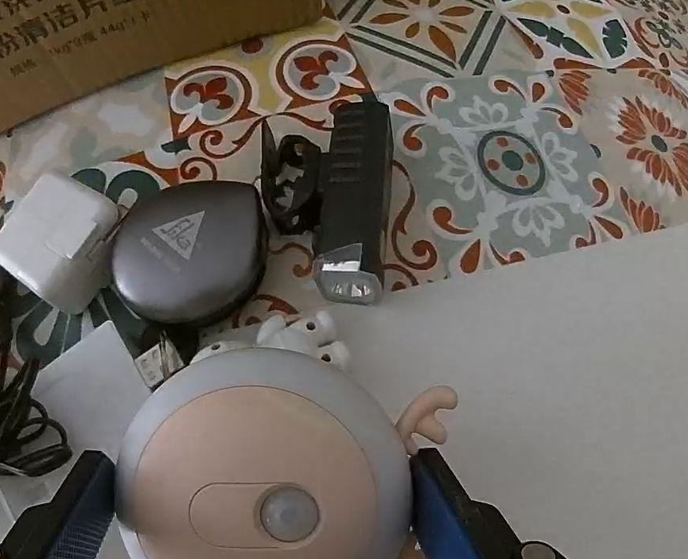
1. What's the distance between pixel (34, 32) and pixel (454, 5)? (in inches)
8.3
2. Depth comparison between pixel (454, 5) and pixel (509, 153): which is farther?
pixel (454, 5)
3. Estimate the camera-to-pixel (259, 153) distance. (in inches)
7.8
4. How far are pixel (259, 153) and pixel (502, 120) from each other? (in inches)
4.3
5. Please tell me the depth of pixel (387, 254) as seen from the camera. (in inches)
7.2
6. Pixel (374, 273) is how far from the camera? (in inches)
6.0
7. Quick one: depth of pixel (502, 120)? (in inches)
8.1
